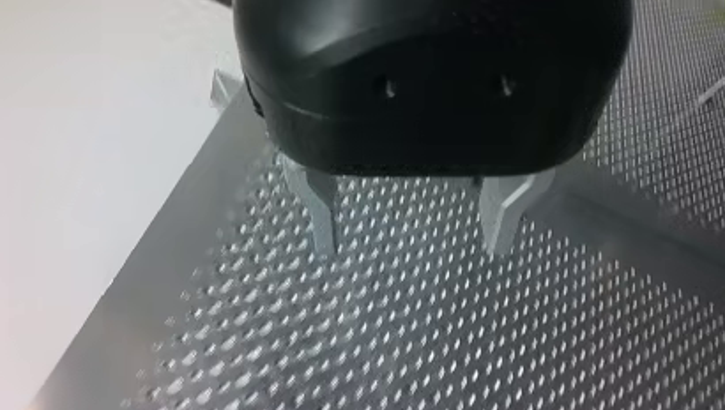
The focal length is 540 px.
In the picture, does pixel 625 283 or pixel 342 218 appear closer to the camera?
pixel 342 218

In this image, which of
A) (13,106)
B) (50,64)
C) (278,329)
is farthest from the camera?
(50,64)

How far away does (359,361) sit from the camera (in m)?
0.41

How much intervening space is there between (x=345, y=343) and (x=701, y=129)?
64.9cm

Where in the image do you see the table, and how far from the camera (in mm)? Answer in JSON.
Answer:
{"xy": [432, 349], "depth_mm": 433}

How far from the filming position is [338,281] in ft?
1.45

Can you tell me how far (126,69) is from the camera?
0.50 meters

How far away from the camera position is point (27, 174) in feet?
1.34

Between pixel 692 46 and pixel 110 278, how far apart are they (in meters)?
0.96

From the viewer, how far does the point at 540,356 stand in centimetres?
46.3

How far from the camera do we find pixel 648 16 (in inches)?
36.24

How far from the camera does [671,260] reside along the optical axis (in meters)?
0.59

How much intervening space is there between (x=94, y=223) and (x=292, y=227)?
0.15 meters

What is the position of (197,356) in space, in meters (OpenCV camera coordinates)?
(-0.114, 0.105, 0.371)

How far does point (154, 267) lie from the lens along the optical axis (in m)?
0.40

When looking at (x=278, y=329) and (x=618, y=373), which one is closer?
(x=278, y=329)

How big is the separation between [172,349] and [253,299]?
0.07 meters

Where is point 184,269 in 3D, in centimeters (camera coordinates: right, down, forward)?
(-13.3, 4.9, 40.5)
